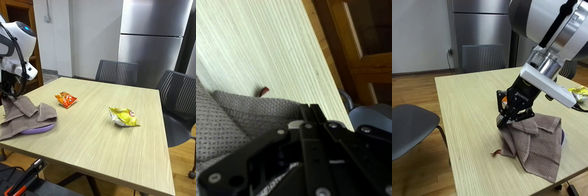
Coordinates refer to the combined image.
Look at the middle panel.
From this vantage point, how far off is the towel near [206, 131]? No need to be exact. About 179 mm.
how far away is the towel near [206, 131] from pixel [391, 107]
No need to be exact. About 823 mm.
Report the depth value at pixel [290, 36]. No need to be exact. About 299 mm.
